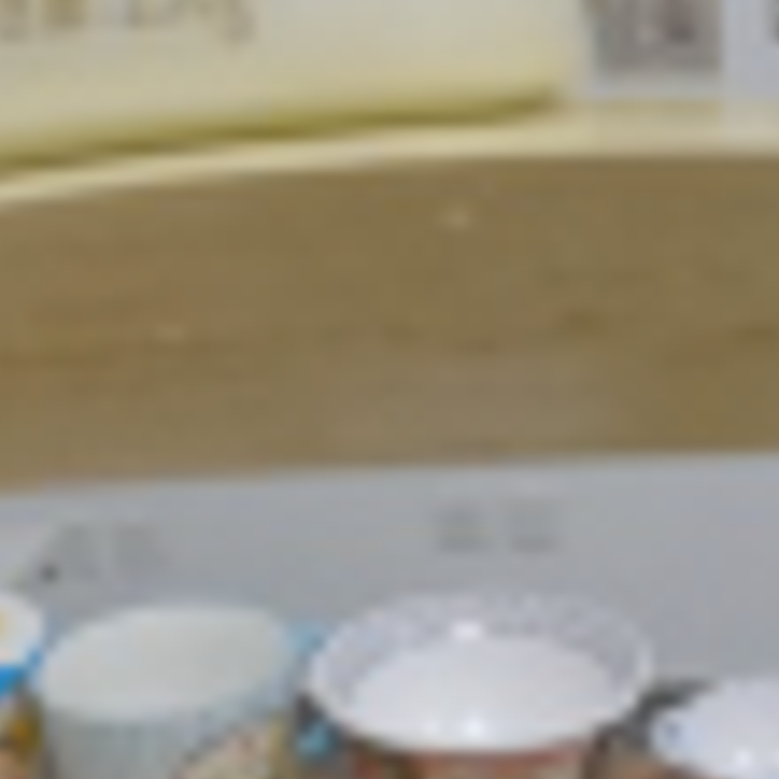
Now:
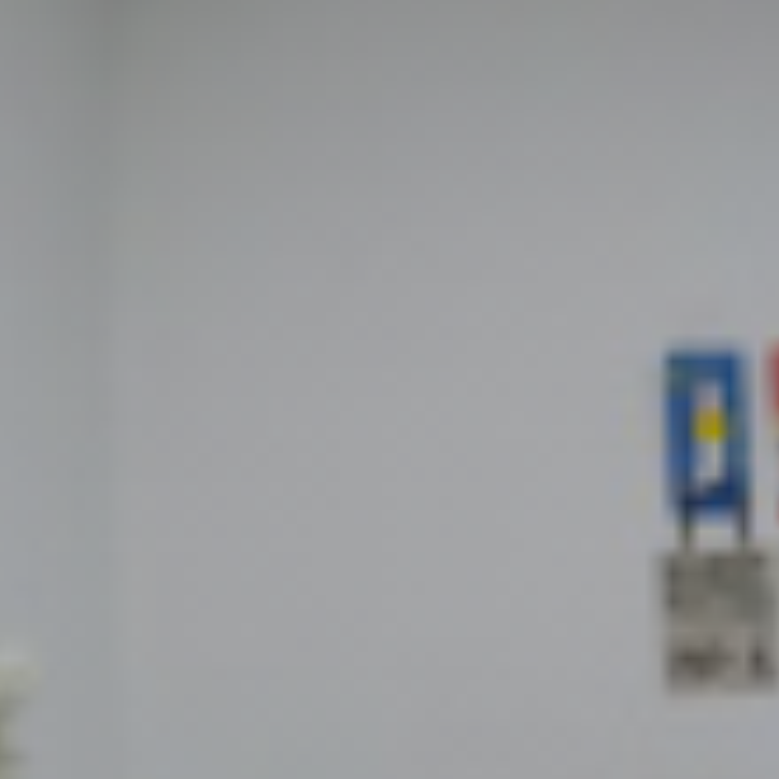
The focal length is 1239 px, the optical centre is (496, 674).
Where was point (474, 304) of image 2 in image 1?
out of view
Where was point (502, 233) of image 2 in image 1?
out of view
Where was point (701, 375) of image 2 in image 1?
out of view
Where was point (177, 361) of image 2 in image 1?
out of view
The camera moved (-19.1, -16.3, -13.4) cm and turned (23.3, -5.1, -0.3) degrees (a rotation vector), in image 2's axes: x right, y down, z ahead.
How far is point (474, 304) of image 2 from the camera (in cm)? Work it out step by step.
Match in image 1: out of view, so can't triangulate
Depth ≈ 200.7 cm
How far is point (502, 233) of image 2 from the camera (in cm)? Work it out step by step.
Match in image 1: out of view, so can't triangulate
Depth ≈ 199.5 cm
